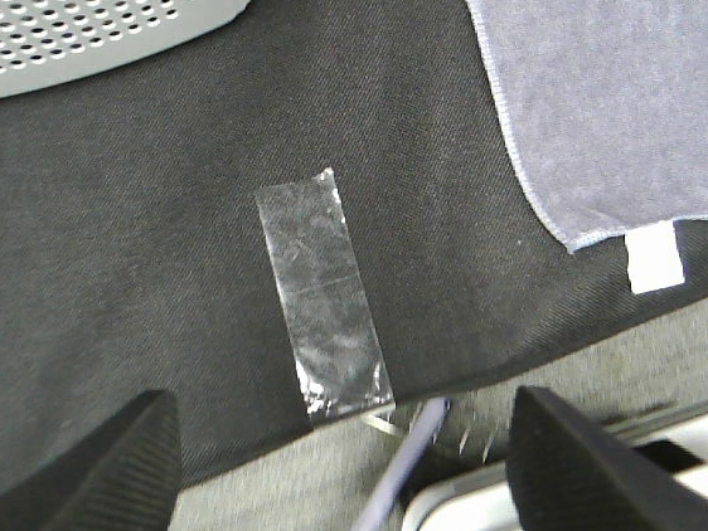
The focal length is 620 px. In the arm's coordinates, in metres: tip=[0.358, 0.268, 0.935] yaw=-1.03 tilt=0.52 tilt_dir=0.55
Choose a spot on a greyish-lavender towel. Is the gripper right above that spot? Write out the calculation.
Greyish-lavender towel: pixel (620, 92)
Spot straight below the gripper: (336, 391)
Error right in the picture ≈ 0.155 m
Error up in the picture ≈ 0.166 m
Picture right, in the arm's axes = (cos(yaw), sin(yaw)) = (cos(-1.03), sin(-1.03)) = (0.515, -0.857)
Picture up, in the arm's axes = (-sin(yaw), cos(yaw)) = (0.857, 0.515)
Move = error right * picture right + error up * picture up = 0.155 * (0.515, -0.857) + 0.166 * (0.857, 0.515) = (0.222, -0.047) m
New position = tip + move = (0.358, 0.268) + (0.222, -0.047) = (0.580, 0.221) m
Length of the move = sqrt(0.222^2 + (-0.047)^2) = 0.227 m
Lined up (within 0.02 m)? 0.227 >= 0.02, so no
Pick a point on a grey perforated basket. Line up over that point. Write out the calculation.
Grey perforated basket: pixel (8, 44)
Spot straight below the gripper: (336, 391)
Error right in the picture ≈ -0.160 m
Error up in the picture ≈ 0.163 m
Picture right, in the arm's axes = (cos(yaw), sin(yaw)) = (cos(-1.03), sin(-1.03)) = (0.515, -0.857)
Picture up, in the arm's axes = (-sin(yaw), cos(yaw)) = (0.857, 0.515)
Move = error right * picture right + error up * picture up = -0.160 * (0.515, -0.857) + 0.163 * (0.857, 0.515) = (0.057, 0.221) m
New position = tip + move = (0.358, 0.268) + (0.057, 0.221) = (0.415, 0.489) m
Length of the move = sqrt(0.057^2 + 0.221^2) = 0.228 m
Lined up before moving (within 0.02 m)? 0.228 >= 0.02, so no
